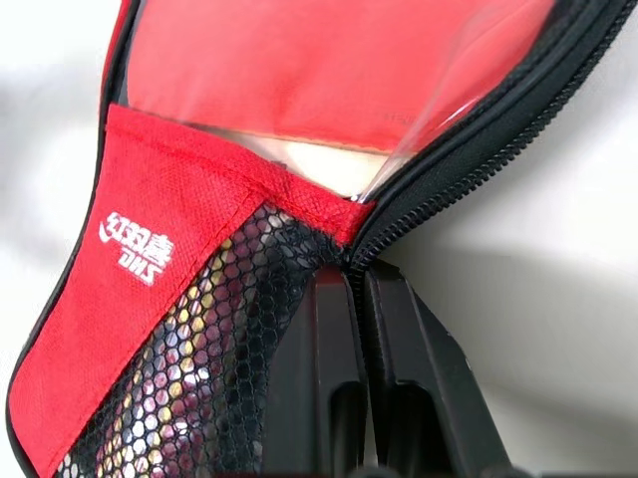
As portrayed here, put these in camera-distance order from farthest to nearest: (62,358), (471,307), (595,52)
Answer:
(62,358) > (471,307) > (595,52)

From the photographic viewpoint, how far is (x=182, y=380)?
0.349ft

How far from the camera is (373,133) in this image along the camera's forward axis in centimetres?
9.7

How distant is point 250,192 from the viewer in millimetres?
105

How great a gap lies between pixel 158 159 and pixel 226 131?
0.082 ft

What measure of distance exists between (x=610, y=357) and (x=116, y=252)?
0.442 feet

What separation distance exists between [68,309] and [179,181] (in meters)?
0.063

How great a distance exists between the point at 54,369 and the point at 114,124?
0.088 meters

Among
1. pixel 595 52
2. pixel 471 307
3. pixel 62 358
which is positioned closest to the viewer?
pixel 595 52

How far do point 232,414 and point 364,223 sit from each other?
0.191 feet

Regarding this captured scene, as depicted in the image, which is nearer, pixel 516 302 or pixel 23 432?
pixel 516 302

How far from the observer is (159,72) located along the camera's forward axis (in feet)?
0.476

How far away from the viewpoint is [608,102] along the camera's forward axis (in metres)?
0.087

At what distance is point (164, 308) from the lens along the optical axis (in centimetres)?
11.1

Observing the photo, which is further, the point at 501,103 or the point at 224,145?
the point at 224,145

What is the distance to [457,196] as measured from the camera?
0.262 ft

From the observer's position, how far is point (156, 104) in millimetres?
144

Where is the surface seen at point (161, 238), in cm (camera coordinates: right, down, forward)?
(-4.5, -0.1, 11.6)

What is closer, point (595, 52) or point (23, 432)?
point (595, 52)

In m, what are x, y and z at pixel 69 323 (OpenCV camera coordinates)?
(-0.083, 0.028, 0.132)

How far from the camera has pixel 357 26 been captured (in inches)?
4.26

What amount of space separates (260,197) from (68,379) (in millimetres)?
91

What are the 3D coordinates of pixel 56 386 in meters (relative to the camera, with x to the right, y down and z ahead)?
(-0.087, 0.050, 0.131)
